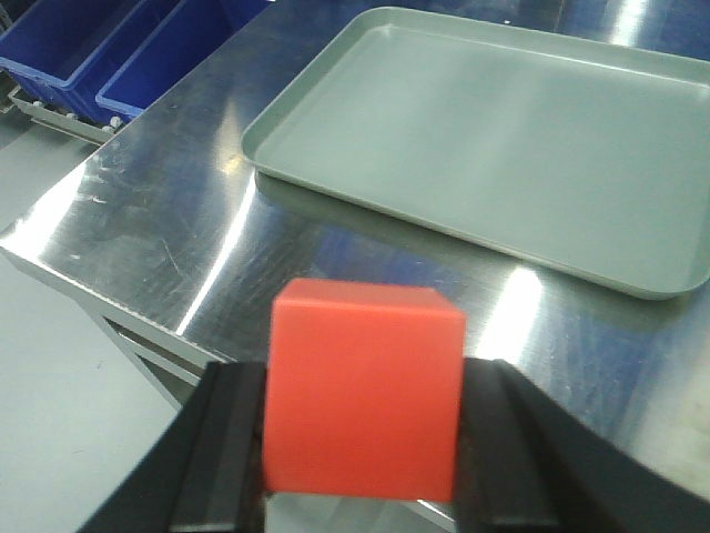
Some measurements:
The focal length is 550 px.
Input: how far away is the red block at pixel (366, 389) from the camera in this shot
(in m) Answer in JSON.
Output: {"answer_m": 0.093}
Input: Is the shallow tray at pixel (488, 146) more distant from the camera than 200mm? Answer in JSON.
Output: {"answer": true}
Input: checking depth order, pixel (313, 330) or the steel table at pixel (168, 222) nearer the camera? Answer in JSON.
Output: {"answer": "pixel (313, 330)"}
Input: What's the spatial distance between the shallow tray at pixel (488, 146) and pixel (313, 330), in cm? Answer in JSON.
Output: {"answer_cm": 34.2}
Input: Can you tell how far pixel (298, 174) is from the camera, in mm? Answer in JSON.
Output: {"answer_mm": 412}
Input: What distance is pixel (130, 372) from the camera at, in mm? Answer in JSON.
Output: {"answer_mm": 1147}
